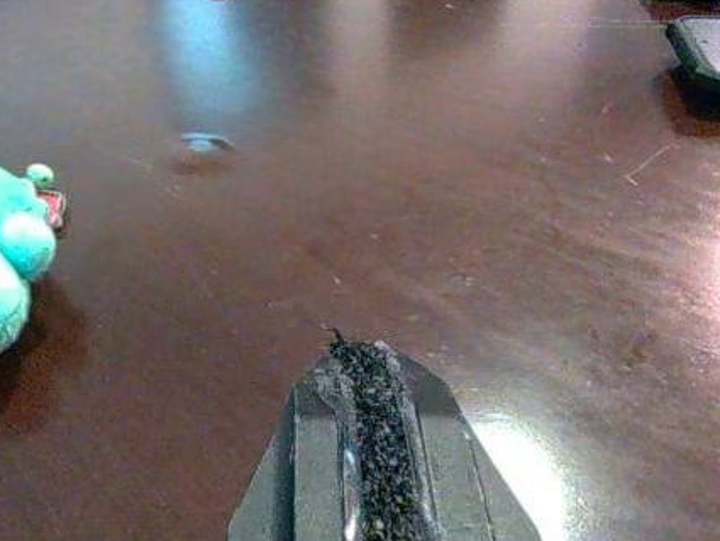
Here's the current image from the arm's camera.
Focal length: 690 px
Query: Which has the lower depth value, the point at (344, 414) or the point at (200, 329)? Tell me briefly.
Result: Looks like the point at (344, 414).
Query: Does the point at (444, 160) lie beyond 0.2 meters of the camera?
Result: yes
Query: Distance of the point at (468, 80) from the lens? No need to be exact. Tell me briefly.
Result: Maybe 0.37 meters.
